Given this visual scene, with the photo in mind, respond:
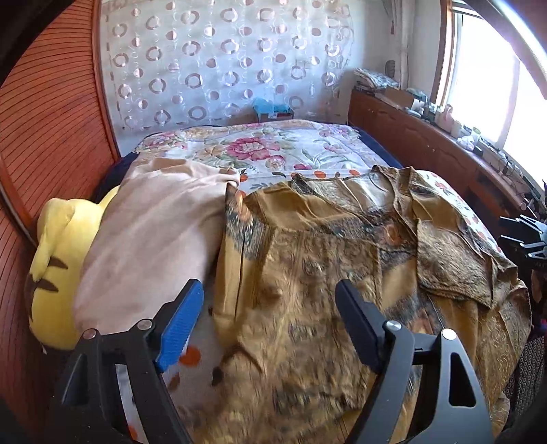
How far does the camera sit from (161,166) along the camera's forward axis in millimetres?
242

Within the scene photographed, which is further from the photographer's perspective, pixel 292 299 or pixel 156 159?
pixel 156 159

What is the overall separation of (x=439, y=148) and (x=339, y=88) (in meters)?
1.12

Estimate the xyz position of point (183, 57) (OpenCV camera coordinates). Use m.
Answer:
(-0.681, -1.375, 1.163)

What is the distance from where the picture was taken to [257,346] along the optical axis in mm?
131

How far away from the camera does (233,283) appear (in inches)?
6.80

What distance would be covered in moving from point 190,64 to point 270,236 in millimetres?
1787

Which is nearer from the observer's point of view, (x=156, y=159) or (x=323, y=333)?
(x=323, y=333)

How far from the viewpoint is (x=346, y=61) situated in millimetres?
1413

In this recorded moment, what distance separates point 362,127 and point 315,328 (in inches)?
81.64

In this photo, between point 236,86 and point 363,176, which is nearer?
point 363,176

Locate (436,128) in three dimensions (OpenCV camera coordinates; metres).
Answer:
(1.228, -0.741, 1.044)

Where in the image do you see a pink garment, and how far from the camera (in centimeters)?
(154, 239), 16.2 centimeters

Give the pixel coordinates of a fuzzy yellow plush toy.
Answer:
(57, 259)

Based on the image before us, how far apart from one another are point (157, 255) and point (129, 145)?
199.0 centimetres

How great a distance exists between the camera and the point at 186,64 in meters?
1.22

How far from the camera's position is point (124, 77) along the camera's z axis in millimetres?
1075

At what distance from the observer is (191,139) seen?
1010 millimetres

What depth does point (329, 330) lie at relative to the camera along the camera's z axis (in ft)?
0.49
